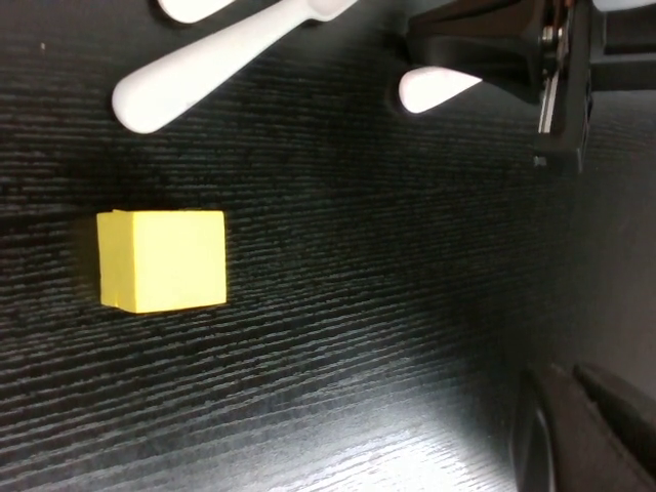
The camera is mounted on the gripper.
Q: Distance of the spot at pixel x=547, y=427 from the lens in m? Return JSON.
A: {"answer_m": 0.091}
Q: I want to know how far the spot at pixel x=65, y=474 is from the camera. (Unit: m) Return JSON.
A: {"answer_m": 0.236}
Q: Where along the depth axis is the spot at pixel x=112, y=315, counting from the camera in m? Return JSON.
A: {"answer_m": 0.248}
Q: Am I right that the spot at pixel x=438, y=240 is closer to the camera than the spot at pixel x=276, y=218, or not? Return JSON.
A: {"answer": false}
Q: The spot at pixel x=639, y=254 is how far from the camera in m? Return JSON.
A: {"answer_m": 0.508}
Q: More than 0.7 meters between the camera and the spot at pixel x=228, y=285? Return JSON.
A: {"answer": false}
